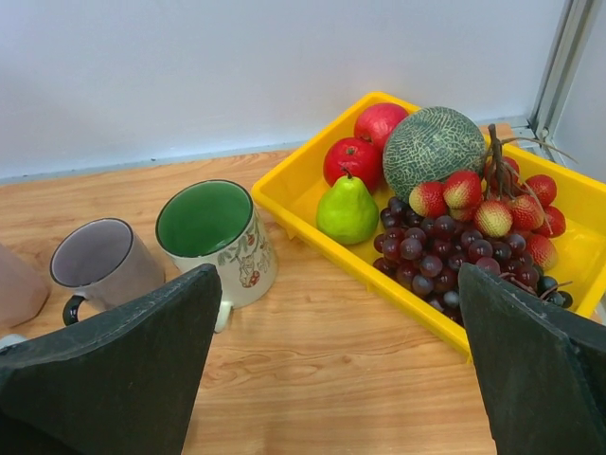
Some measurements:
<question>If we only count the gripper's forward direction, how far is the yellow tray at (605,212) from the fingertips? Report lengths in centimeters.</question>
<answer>21.3</answer>
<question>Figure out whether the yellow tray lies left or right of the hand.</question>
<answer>right</answer>
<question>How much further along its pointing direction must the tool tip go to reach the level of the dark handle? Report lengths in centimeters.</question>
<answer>11.3</answer>
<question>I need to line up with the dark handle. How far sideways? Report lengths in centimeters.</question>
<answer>26.2 left</answer>
